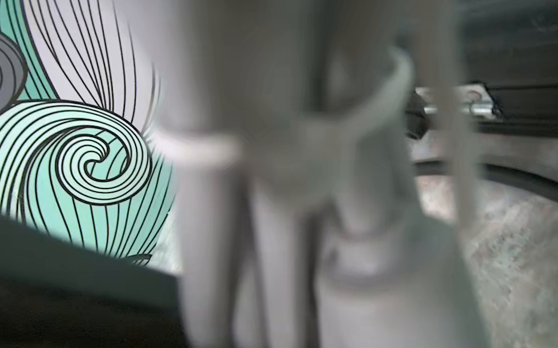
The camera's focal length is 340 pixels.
The depth gap between the point at <528, 282> and the farther point at <31, 186> is 391 millimetres.
The actual distance between the point at <81, 92> and the point at <508, 129> is close to 531 millimetres.
Along the camera's viewing axis, the point at <508, 129> is 130 millimetres out.
In the depth comparison of the point at <520, 140> and the point at <546, 279>, the closer one is the point at <546, 279>.
Looking through the camera, the point at <81, 92> is about 531 millimetres away.
From the lens, the point at <92, 238> is about 527 millimetres away.
